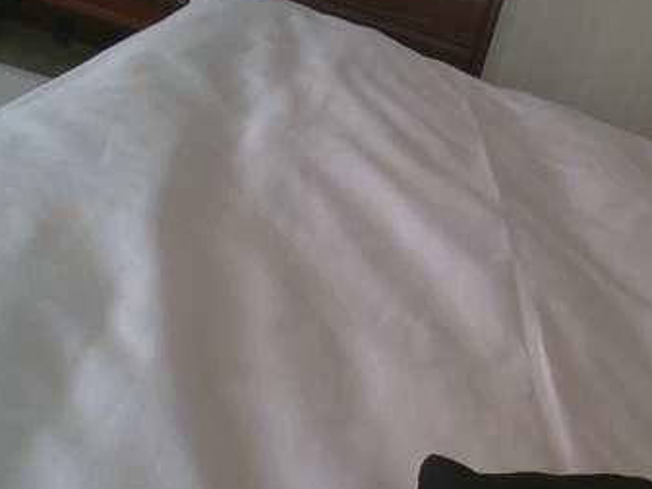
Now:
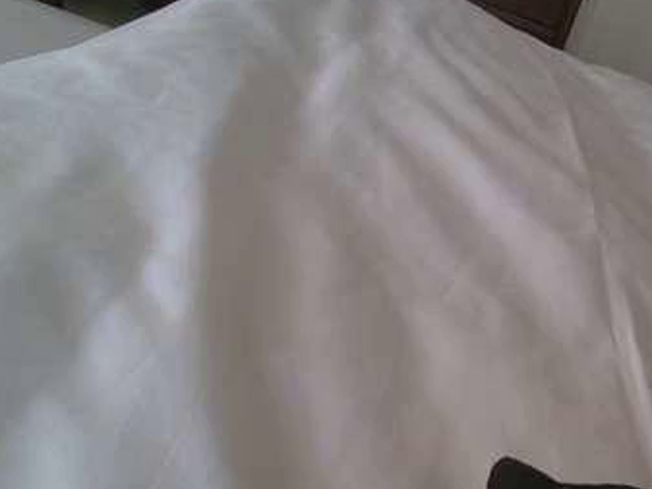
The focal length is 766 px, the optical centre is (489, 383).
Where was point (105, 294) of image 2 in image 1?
[82, 344]
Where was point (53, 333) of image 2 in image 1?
[43, 380]
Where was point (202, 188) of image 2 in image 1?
[154, 241]
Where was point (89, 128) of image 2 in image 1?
[45, 192]
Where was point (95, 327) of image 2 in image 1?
[78, 372]
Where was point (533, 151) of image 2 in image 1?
[451, 183]
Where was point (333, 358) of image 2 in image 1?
[283, 384]
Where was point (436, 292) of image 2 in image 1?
[369, 321]
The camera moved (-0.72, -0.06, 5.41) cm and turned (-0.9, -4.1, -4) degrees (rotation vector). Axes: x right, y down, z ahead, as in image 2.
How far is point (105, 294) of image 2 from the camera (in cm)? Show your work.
In image 1: (82, 344)
Lens distortion: small
With the camera's turn undone = (82, 344) rotated by (0.9, 4.1, 4) degrees = (153, 308)
Shift in x = 153 - 105 = 48 px
Pixels from centre = 153 - 489 = -336 px
Depth = (focal length * move right - pixels from centre * move ahead) / shift = (766 * (-0.72) - (-336) * 5.41) / 48 = (-551.52 - (-1817.76)) / 48 = 1266.24 / 48 = 26.4 cm
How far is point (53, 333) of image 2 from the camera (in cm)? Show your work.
In image 1: (43, 380)
Lens distortion: small
With the camera's turn undone = (43, 380) rotated by (0.9, 4.1, 4) degrees = (115, 340)
Shift in x = 115 - 53 = 62 px
Pixels from centre = 115 - 489 = -374 px
Depth = (focal length * move right - pixels from centre * move ahead) / shift = (766 * (-0.72) - (-374) * 5.41) / 62 = (-551.52 - (-2023.34)) / 62 = 1471.82 / 62 = 23.7 cm
